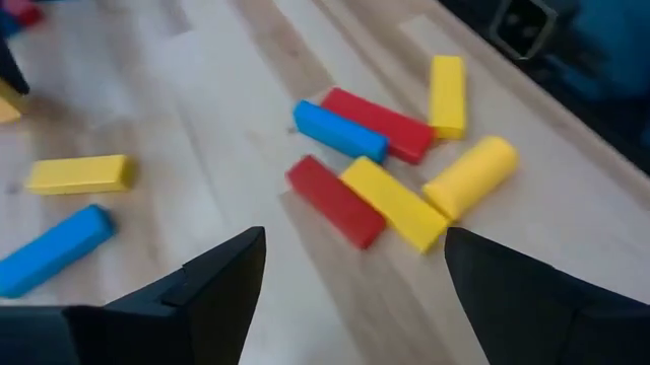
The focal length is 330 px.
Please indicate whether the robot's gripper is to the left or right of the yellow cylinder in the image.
left
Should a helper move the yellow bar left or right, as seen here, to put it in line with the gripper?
left
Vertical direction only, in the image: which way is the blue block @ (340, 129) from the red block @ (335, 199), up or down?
up
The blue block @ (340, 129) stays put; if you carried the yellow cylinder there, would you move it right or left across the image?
left
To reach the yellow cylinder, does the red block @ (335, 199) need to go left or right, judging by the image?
right
